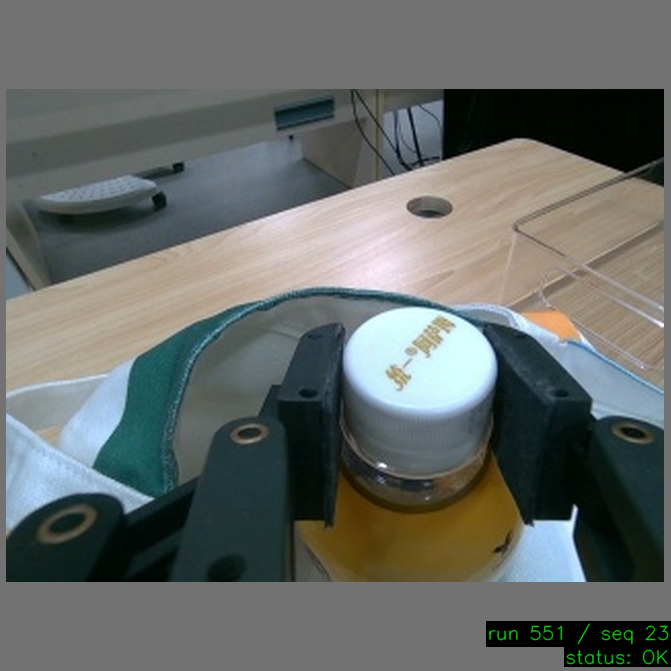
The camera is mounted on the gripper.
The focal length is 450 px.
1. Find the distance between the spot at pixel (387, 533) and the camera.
0.08 meters
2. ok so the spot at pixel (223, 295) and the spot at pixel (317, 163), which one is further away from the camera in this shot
The spot at pixel (317, 163)
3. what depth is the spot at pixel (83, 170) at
1.22 meters
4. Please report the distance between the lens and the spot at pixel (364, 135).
1.62 meters
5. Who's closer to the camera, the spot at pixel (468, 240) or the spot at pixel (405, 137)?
The spot at pixel (468, 240)
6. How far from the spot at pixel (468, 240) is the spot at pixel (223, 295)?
0.23 meters
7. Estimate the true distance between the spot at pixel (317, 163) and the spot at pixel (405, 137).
0.45 meters
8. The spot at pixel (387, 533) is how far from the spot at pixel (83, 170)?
1.41 meters
